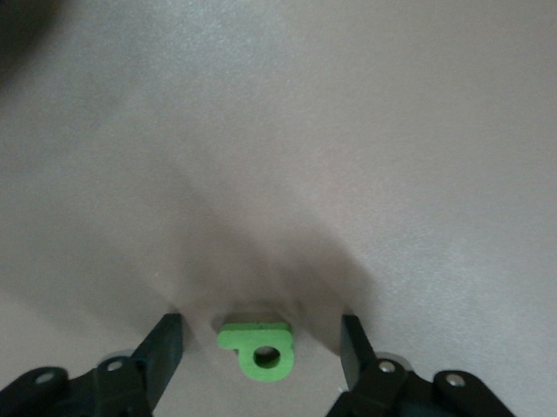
1. Could you estimate how far the small green foam letter at pixel (258, 348) is from the camera (centimeters)?
14.7 centimeters
